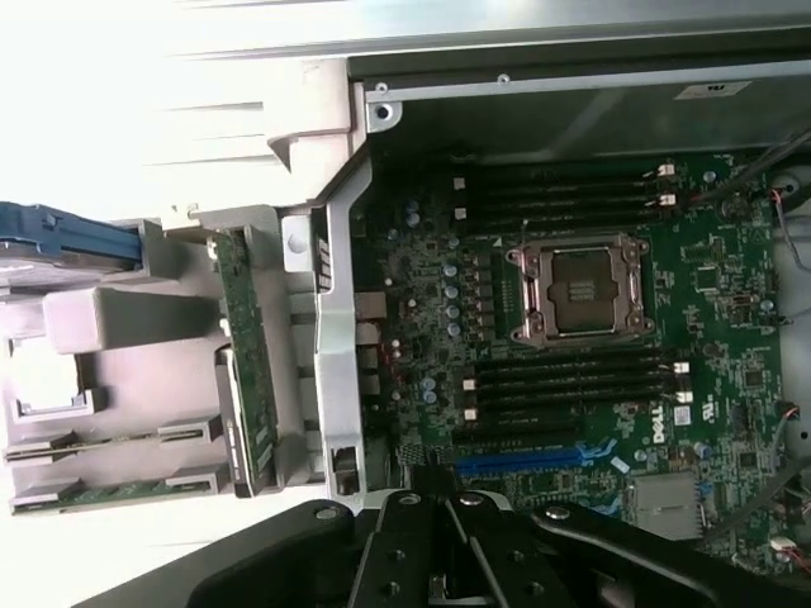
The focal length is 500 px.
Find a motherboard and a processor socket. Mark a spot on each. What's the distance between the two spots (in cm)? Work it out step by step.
Motherboard: at (570, 322), depth ≈ 35.1 cm
Processor socket: at (581, 285), depth ≈ 35.0 cm
Gap across the image ≈ 2.7 cm
Depth gap = 35.1 - 35.0 = 0.1 cm
Distance = √(gap across the image² + depth gap²) = √(2.7² + 0.1²) = 2.7 cm
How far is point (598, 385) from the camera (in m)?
0.352
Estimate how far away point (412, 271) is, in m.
0.352
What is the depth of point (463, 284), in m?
0.352
